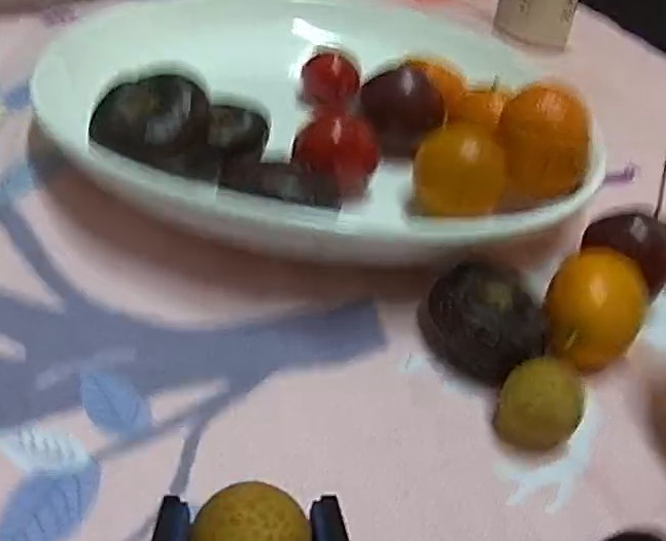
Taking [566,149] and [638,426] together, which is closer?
[638,426]

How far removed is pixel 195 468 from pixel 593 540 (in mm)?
110

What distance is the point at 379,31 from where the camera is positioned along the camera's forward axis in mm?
369

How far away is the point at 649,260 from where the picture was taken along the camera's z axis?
0.703ft

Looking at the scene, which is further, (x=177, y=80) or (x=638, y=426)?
(x=177, y=80)

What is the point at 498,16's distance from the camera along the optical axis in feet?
1.621

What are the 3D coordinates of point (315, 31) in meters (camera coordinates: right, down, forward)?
(-0.007, -0.146, 0.367)

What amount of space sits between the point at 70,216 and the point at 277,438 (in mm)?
119

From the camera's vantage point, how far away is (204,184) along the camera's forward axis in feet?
0.701

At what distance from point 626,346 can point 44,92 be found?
0.772 feet

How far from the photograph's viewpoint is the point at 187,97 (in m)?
0.205

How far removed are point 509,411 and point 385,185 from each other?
0.114m

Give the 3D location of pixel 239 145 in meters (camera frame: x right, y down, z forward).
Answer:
(-0.033, -0.046, 0.229)

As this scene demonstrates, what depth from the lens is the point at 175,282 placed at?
7.99 inches

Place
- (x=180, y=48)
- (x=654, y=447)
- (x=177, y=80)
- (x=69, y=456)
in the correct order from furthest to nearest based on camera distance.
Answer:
(x=180, y=48) → (x=177, y=80) → (x=654, y=447) → (x=69, y=456)

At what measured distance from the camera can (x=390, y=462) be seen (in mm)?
164

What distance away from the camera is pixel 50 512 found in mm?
133

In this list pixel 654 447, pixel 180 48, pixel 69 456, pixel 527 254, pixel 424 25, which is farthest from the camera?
pixel 424 25

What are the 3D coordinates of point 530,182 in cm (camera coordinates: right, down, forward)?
(7.4, -3.4, 22.9)

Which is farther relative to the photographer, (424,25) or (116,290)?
(424,25)

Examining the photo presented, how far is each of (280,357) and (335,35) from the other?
0.249 meters

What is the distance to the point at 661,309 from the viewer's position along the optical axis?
0.238 m
